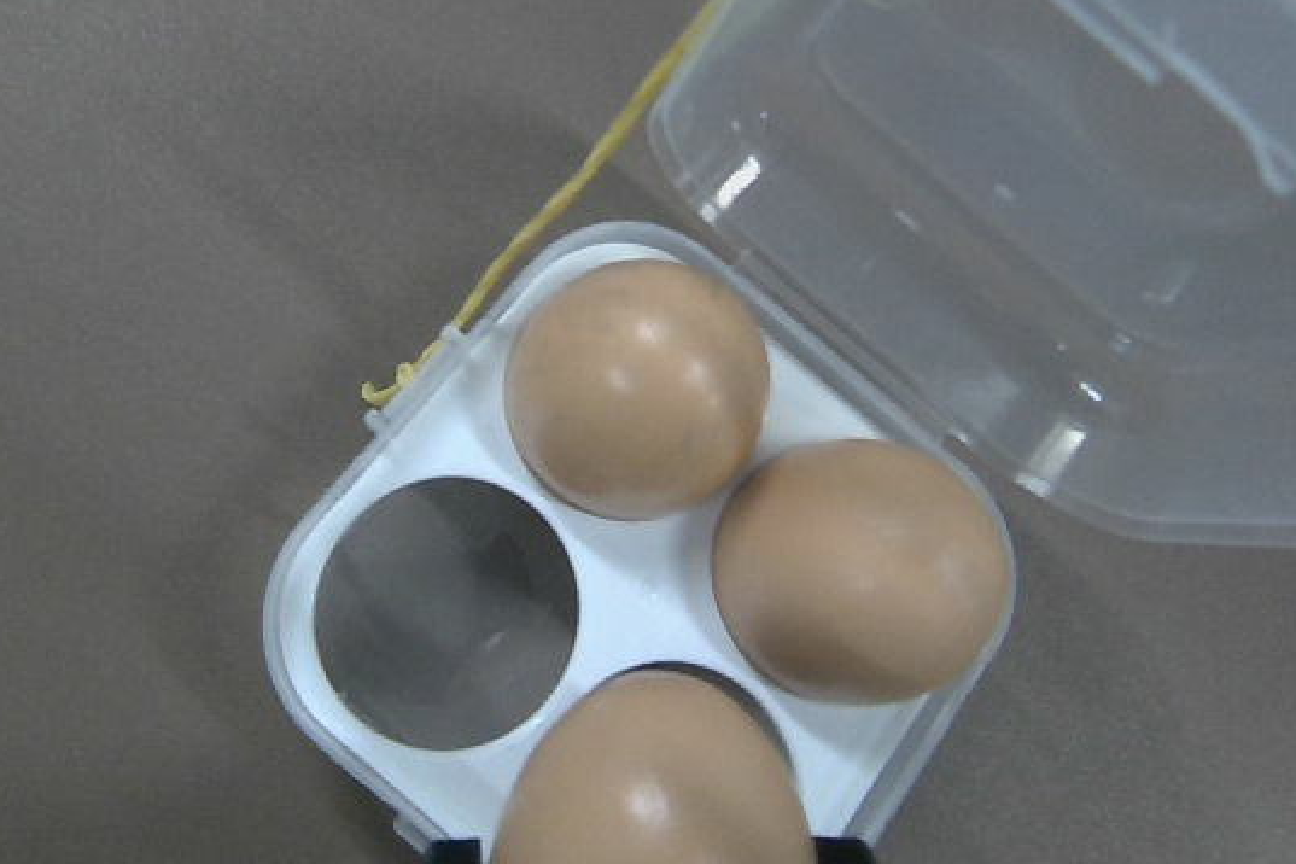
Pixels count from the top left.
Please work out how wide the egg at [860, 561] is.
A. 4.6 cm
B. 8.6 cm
A
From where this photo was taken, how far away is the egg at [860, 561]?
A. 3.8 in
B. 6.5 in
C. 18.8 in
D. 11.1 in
B
